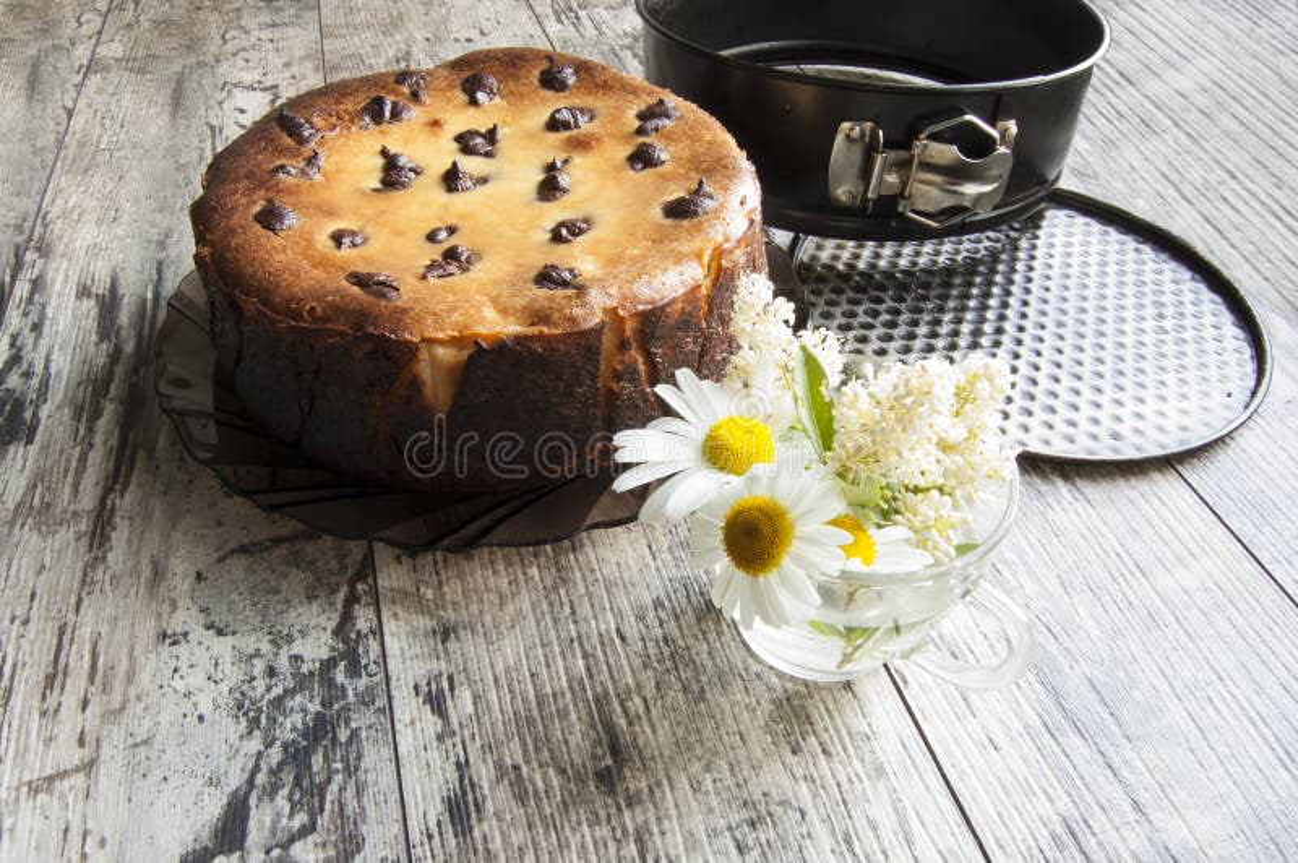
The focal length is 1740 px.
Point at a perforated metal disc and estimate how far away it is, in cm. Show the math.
Pixel: (1061, 325)
Edges: (795, 260), (1269, 373)
Size in pixels = sqrt((1269 - 795)^2 + (373 - 260)^2) = 487 px
Actual size ≈ 24.0 cm
Depth = focal length * actual size / size in pixels = 1740 * 24.0 / 487 = 85.7 cm
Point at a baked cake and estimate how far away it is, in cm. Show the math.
Pixel: (474, 263)
Edges: (211, 307), (756, 214)
Size in pixels = sqrt((756 - 211)^2 + (307 - 214)^2) = 553 px
Actual size ≈ 23.5 cm
Depth = focal length * actual size / size in pixels = 1740 * 23.5 / 553 = 73.9 cm
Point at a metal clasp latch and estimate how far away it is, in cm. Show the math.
Pixel: (924, 169)
Edges: (829, 172), (1013, 164)
Size in pixels = sqrt((1013 - 829)^2 + (172 - 164)^2) = 184 px
Actual size ≈ 8.4 cm
Depth = focal length * actual size / size in pixels = 1740 * 8.4 / 184 = 79.4 cm
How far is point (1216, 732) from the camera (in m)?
0.67
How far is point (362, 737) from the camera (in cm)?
66.3
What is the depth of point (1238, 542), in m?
0.74
